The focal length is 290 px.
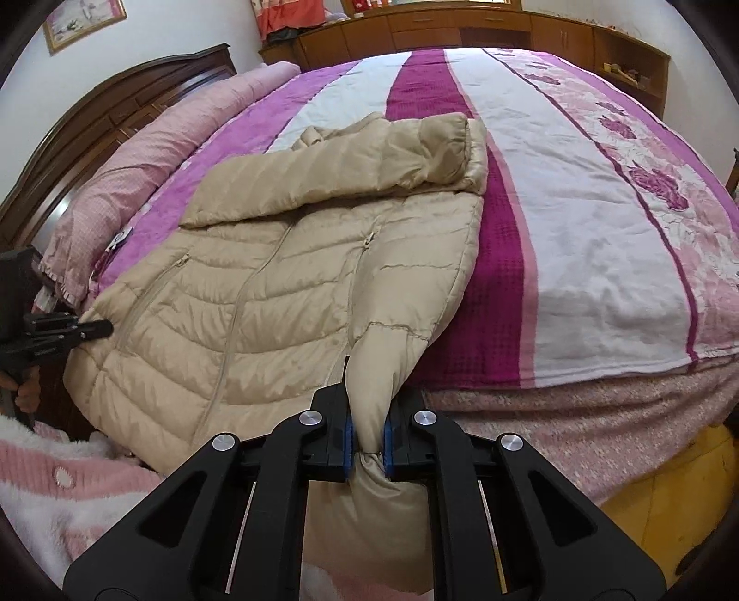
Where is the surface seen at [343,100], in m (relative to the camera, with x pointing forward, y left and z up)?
(0.652, 0.062, 0.547)

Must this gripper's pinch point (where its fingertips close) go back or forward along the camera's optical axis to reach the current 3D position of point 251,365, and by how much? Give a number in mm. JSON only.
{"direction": "forward", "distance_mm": 67}

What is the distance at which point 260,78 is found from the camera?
107.2 cm

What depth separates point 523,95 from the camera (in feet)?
1.481

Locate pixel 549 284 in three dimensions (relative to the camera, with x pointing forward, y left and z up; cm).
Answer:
(20.0, -15.5, 0.9)

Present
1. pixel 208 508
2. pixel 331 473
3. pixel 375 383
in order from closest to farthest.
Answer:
pixel 208 508, pixel 331 473, pixel 375 383

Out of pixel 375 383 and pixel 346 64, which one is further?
pixel 346 64

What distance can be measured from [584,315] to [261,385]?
0.261 m

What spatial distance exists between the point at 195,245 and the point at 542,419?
43.8 cm

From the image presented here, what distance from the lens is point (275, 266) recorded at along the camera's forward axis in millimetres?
250

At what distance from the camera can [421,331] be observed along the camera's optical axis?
126 millimetres

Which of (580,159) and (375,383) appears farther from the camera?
(580,159)

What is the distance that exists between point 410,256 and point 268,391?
0.131 metres

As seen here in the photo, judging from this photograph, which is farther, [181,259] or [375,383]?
[181,259]

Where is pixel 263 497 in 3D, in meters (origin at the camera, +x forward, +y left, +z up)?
(0.047, 0.022, -0.044)

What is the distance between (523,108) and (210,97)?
1179 mm

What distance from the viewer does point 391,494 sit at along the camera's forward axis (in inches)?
2.65

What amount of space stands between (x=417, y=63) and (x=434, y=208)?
107.2 centimetres

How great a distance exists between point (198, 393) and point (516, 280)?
0.948 feet

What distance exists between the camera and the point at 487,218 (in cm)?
27.1

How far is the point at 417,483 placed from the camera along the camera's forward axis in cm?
6.8

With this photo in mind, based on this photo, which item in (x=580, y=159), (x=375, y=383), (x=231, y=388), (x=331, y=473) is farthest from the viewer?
(x=580, y=159)

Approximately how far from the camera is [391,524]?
0.065 m

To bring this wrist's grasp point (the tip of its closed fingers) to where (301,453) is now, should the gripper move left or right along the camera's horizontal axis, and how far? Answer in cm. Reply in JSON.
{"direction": "left", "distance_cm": 1.8}

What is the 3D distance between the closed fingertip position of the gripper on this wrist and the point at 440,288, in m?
0.060

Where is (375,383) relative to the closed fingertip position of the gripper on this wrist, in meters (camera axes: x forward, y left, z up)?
(-0.032, -0.002, 0.005)

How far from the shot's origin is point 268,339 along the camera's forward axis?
20.6 cm
